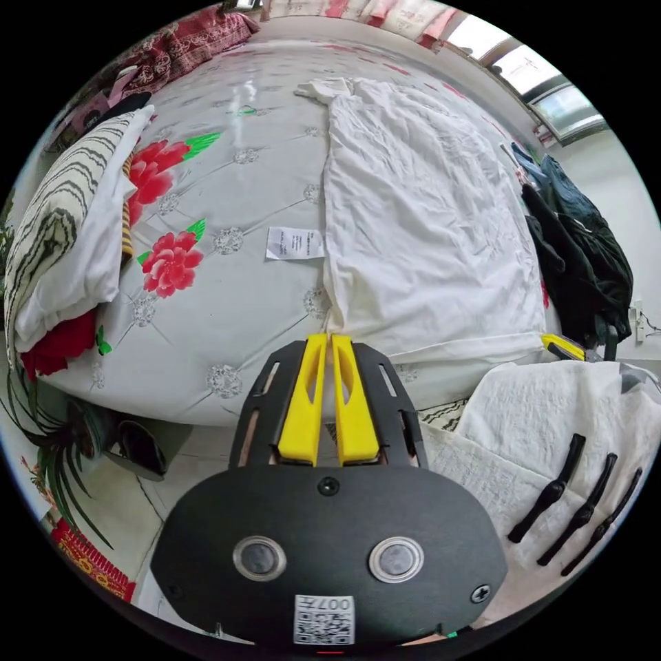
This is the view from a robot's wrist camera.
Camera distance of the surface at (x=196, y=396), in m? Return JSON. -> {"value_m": 0.146}
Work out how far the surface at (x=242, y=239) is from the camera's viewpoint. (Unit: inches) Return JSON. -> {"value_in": 6.4}
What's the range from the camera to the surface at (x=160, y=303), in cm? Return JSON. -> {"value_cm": 14.0}
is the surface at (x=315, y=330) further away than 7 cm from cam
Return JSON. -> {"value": true}
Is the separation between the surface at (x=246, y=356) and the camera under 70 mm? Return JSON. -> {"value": false}
